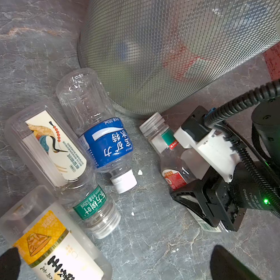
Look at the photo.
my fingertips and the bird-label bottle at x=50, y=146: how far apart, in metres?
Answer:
0.142 m
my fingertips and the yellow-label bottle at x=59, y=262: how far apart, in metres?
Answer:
0.116 m
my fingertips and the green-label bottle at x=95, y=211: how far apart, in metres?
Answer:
0.133 m
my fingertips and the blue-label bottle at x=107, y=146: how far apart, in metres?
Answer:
0.155 m
